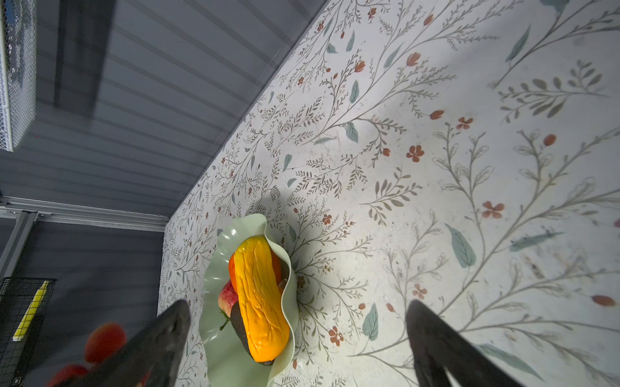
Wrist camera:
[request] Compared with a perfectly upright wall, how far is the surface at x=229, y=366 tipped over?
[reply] Around 33°
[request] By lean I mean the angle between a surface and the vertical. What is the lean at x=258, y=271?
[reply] Around 18°
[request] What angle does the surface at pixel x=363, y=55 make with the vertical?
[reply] Around 90°
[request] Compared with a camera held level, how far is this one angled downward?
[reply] Around 45°
